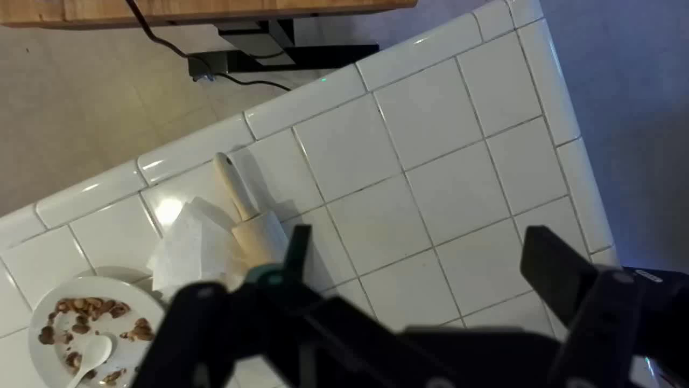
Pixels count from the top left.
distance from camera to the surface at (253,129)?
51.3 centimeters

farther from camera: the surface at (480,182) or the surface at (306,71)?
the surface at (306,71)

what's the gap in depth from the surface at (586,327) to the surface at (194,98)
125.6 centimeters

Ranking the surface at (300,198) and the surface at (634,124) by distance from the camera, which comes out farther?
the surface at (634,124)

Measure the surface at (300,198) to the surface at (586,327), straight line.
45.8 centimeters

